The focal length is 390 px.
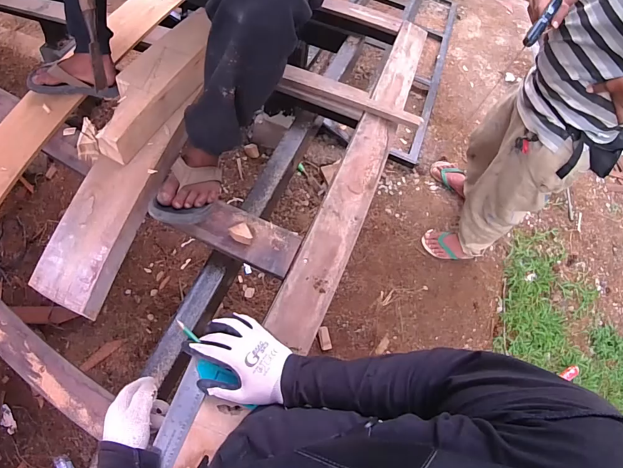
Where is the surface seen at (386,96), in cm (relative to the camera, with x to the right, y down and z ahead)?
(19.8, -34.8, 93.5)

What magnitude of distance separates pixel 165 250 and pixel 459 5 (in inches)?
113.98

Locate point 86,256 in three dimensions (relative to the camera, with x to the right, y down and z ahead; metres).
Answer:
(-0.374, 0.050, 0.566)

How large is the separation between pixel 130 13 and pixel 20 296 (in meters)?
1.280

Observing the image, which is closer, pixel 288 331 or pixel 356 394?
pixel 356 394

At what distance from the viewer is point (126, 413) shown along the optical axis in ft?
1.472

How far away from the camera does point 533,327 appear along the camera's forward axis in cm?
148.9

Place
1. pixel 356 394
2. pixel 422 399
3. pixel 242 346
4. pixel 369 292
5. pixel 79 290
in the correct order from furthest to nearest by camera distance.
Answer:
pixel 369 292, pixel 79 290, pixel 242 346, pixel 356 394, pixel 422 399

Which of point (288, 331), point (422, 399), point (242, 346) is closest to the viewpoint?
point (422, 399)

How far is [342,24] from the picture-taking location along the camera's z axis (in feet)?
3.945

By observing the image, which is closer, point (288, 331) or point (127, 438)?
point (127, 438)

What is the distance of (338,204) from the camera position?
76.6 centimetres

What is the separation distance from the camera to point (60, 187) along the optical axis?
5.108ft

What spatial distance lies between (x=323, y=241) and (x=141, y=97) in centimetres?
43.8

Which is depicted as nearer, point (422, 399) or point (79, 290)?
point (422, 399)

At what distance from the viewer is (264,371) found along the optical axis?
0.472m

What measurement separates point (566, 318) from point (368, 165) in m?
1.436

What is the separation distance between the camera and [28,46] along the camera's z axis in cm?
214.1

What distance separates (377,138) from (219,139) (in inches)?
15.43

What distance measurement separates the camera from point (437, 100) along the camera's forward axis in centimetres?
201.7

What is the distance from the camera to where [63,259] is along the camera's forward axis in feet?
1.818

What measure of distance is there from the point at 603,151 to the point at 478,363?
73.5 centimetres

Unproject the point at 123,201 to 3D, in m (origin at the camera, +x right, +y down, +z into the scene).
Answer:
(-0.330, -0.050, 0.621)
